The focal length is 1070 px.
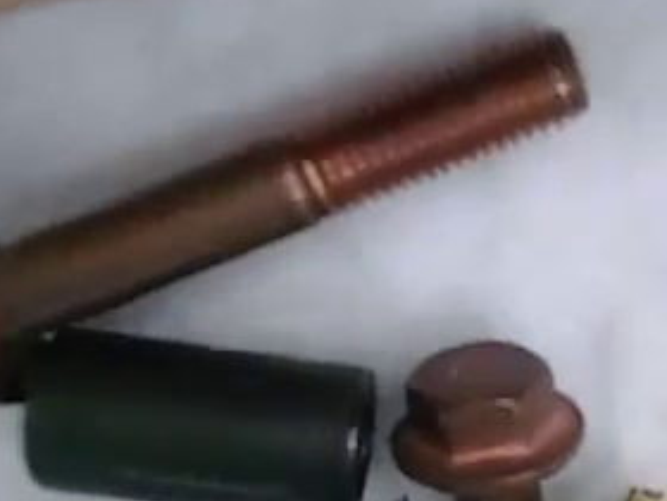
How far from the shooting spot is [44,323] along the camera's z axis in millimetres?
117

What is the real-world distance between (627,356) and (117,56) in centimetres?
6.6

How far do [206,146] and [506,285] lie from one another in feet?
0.121

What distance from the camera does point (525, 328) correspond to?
124mm

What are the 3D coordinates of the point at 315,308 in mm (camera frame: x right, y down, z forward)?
(-2, 7, 126)

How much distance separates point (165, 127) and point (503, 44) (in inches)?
1.49

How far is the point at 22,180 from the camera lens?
0.417ft

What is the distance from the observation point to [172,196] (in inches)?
4.48

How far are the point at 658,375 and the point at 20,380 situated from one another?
0.234 feet

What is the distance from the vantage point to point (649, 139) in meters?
0.116

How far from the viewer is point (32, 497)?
0.138m

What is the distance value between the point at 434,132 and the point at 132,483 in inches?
1.95

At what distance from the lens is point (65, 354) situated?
118 mm

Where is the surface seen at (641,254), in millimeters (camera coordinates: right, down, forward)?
(35, 0, 119)

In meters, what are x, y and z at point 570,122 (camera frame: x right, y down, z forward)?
(0.026, -0.014, 0.117)

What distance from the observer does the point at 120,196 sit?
12.6 cm

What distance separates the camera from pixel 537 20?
0.114 m

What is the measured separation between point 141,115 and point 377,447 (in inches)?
1.84
